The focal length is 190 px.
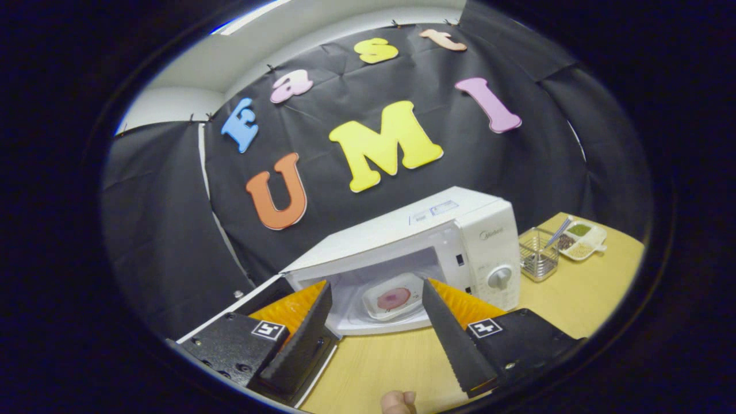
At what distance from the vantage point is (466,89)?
1.580ft

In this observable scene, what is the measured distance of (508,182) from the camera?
0.521 meters

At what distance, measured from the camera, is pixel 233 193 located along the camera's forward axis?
0.676 m

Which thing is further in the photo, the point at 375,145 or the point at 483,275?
the point at 375,145

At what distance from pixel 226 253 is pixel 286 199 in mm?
432

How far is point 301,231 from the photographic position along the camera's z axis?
66.3 cm

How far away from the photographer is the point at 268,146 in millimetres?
667

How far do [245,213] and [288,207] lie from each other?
0.231 meters

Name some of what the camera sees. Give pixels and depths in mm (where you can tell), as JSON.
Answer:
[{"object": "small seasoning tray", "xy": [581, 237]}, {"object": "reddish round food", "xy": [394, 298], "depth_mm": 410}, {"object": "microwave", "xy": [460, 241], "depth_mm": 241}, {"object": "wire basket", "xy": [539, 254]}]

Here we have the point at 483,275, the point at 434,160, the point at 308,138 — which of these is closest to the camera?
the point at 483,275

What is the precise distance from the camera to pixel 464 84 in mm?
477

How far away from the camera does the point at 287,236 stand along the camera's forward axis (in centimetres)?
66.5

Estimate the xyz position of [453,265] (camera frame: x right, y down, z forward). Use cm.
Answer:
(13.0, 9.6, 25.5)

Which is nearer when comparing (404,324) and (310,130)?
(404,324)

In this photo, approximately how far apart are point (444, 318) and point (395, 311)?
1.065ft

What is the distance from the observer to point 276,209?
67.0 cm

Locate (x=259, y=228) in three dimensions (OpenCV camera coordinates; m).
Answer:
(-0.467, 0.082, 0.665)

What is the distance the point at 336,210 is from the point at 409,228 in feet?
1.298
